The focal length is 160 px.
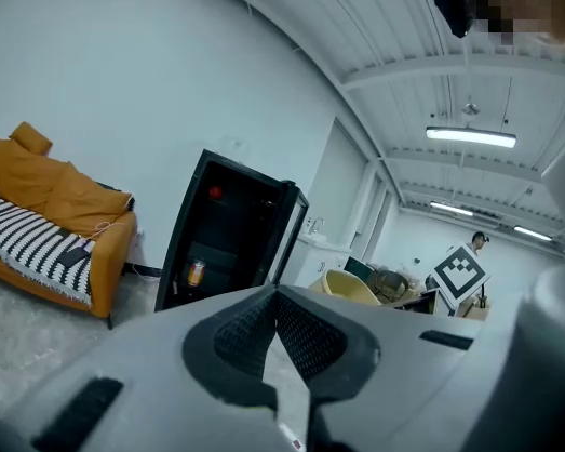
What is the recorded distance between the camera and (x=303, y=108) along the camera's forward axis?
155.3 cm

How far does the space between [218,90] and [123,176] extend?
99.9 centimetres

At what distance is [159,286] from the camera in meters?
0.556

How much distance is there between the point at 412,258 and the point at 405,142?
369.5cm

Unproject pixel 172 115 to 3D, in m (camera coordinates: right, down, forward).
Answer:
(-0.807, -0.797, 0.881)

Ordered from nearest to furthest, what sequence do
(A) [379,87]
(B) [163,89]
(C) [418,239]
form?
(B) [163,89]
(A) [379,87]
(C) [418,239]

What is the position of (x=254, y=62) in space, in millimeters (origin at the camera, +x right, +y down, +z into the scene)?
(-245, -1508, 1063)

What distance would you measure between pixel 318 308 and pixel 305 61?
236.1 centimetres

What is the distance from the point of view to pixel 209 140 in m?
1.112

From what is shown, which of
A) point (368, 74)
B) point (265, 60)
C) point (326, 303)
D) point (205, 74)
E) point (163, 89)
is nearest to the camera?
point (326, 303)

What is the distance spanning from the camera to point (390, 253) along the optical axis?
480.6 centimetres

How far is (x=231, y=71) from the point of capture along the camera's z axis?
0.995m

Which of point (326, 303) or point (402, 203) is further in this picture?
point (402, 203)

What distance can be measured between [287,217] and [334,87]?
2299 millimetres

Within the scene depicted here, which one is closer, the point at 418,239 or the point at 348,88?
the point at 348,88

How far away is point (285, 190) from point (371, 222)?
378.4 centimetres

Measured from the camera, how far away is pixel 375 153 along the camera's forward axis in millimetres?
2915

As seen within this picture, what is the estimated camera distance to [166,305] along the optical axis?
1.978ft

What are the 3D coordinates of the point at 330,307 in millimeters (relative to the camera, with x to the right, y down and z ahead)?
(26, 45, 84)

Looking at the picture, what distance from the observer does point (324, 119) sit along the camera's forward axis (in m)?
1.802

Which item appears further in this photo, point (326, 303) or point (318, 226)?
point (318, 226)

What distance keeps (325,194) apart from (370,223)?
2.007 m

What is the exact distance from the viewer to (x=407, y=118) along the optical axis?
182.6cm
